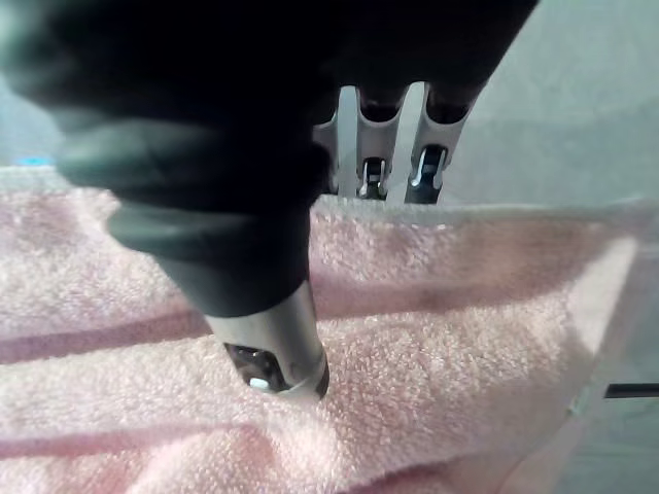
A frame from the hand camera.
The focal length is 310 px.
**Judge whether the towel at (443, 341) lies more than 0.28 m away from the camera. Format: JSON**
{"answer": false}

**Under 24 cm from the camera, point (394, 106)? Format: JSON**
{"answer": true}

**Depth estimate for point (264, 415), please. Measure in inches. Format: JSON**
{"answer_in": 4.3}

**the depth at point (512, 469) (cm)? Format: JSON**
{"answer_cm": 13.2}

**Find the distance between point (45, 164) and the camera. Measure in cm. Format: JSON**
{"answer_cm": 12.2}

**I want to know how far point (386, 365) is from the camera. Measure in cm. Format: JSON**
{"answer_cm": 11.1}

